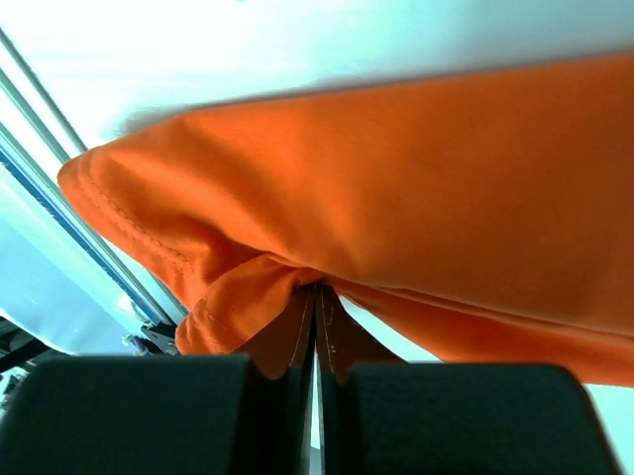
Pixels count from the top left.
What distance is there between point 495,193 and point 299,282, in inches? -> Just about 2.7 inches.
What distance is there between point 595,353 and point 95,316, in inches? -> Just about 16.3 inches.
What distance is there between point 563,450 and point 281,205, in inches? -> Just about 3.9 inches.
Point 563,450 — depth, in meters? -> Estimated at 0.028 meters.
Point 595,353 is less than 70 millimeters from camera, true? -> No.
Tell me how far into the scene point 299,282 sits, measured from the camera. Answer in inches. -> Roughly 5.2 inches from the viewpoint.
